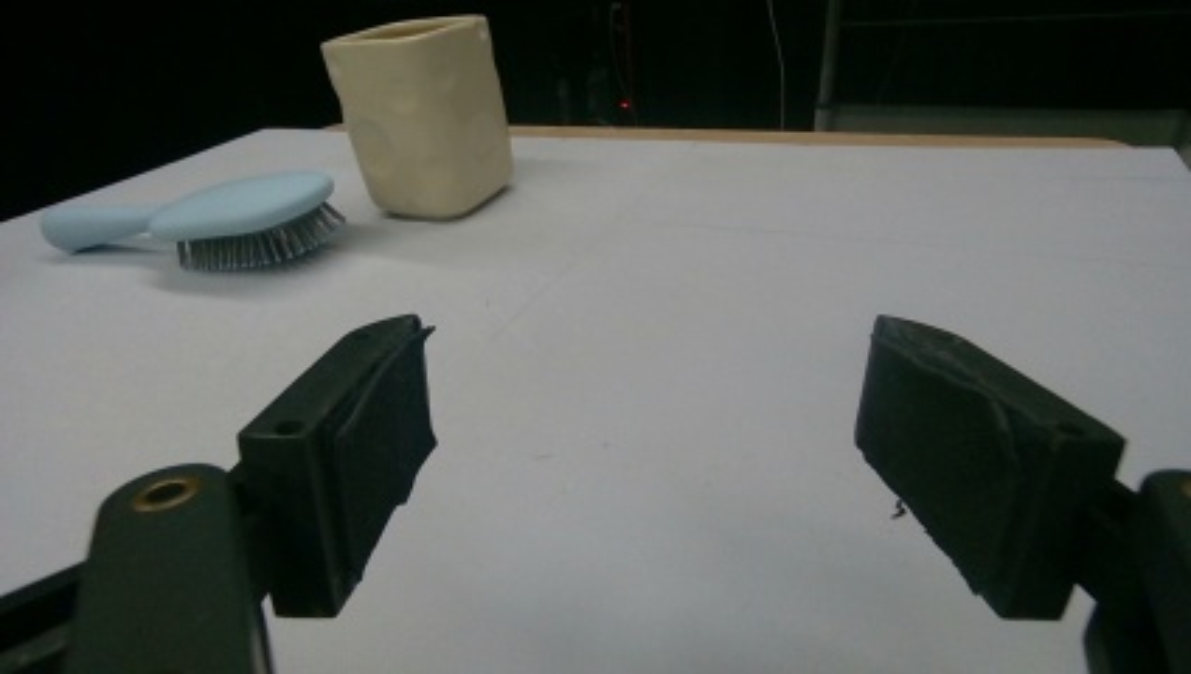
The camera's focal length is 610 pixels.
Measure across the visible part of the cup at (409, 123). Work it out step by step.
Real size ~ 9.4 cm
Opposite edges: (349, 135), (501, 105)
Size in pixels = sqrt((501 - 349)**2 + (135 - 105)**2) = 155 px
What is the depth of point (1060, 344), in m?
0.221
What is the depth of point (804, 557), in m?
0.161
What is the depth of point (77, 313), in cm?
33.7
